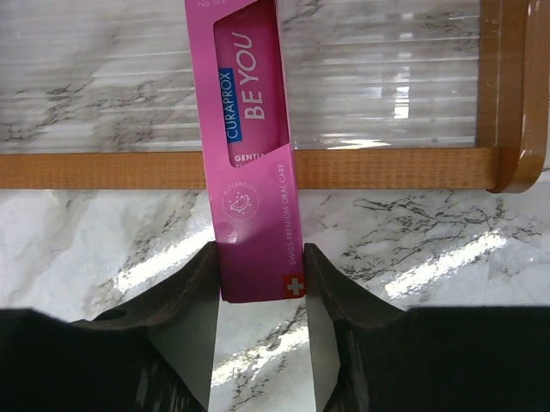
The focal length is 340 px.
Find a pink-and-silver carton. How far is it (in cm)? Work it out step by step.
Location: (234, 33)
Endpoints: (203, 153), (290, 143)
Apparent size = √((290 − 203)² + (153 − 143)²) = 88 px
Physical size ≈ 3.5 cm
Depth = focal length × physical size ÷ apparent size = 340 × 3.5 ÷ 88 = 13.5 cm
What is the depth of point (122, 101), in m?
0.201
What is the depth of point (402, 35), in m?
0.180
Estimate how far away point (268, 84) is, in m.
0.140
